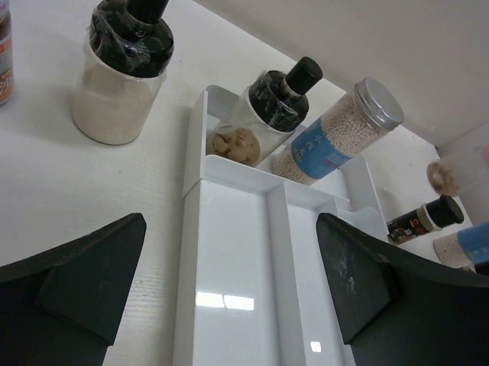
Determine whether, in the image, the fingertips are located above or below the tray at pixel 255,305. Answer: above
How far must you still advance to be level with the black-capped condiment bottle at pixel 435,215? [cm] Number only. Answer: 13.2
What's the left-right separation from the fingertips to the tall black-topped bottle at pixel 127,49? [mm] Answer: 70 to the left
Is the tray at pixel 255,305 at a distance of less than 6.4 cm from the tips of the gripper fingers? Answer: nope
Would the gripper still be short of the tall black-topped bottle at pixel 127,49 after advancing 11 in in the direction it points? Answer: nope
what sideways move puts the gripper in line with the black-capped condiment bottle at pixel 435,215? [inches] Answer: 10.2 to the right
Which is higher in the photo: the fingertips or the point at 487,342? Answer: the fingertips
